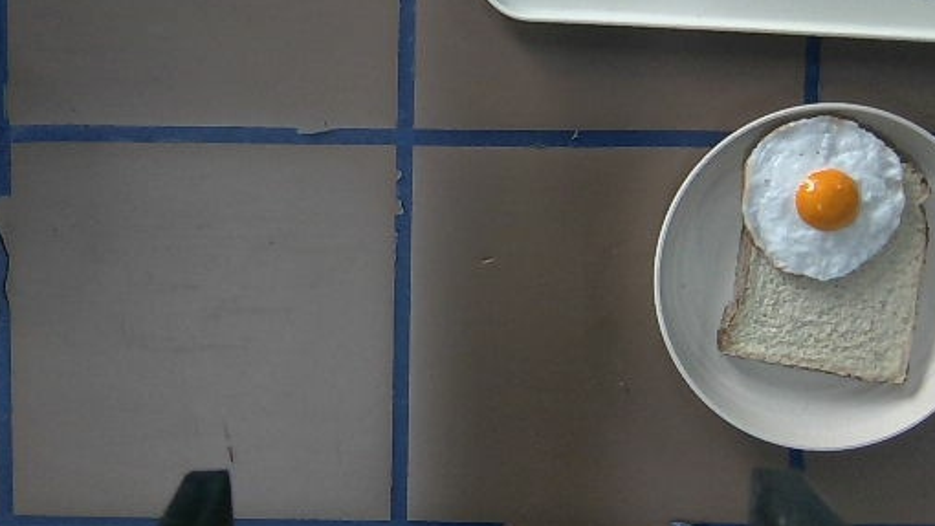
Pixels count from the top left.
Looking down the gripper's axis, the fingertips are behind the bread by 32.9 cm.
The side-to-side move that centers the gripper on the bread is 23.7 cm right.
